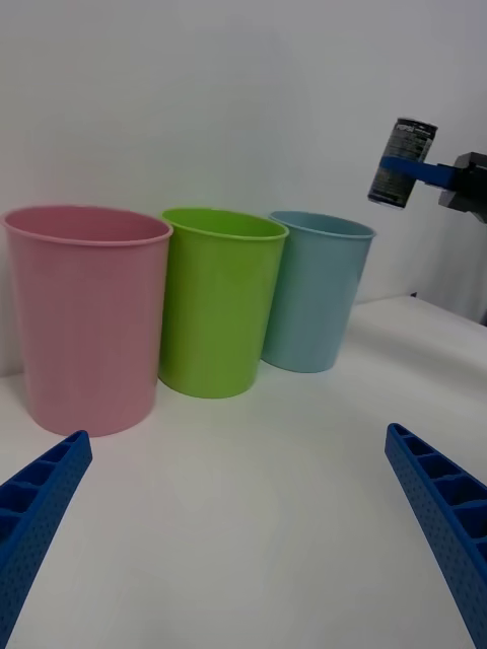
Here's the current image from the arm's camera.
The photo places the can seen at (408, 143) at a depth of 458mm.
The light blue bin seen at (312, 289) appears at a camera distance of 548mm.
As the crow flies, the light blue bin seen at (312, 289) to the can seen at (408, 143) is 208mm.
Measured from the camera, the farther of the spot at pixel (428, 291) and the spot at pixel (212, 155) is the spot at pixel (428, 291).
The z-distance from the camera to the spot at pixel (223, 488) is 386mm.
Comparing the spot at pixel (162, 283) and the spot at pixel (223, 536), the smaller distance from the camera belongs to the spot at pixel (223, 536).
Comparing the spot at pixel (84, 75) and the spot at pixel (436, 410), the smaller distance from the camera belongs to the spot at pixel (84, 75).
